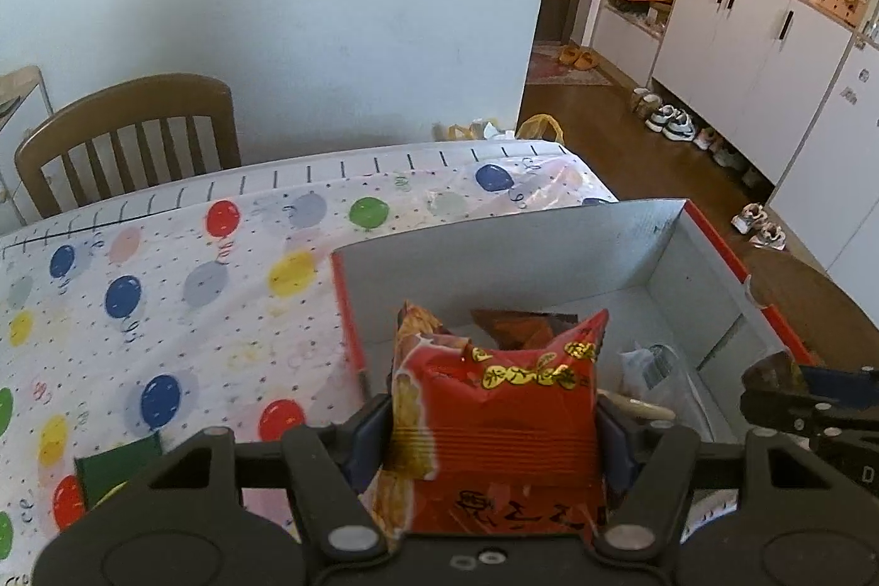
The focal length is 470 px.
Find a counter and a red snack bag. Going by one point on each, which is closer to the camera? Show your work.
Counter: pixel (158, 275), depth ≈ 35.0 cm
Red snack bag: pixel (504, 420), depth ≈ 11.8 cm
Comparison: 11.8 < 35.0
Closer to the camera: red snack bag
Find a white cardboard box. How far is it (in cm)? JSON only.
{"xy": [504, 256], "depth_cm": 32.4}
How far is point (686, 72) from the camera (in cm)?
198.2
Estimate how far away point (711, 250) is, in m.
0.33
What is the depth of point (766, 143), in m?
1.68
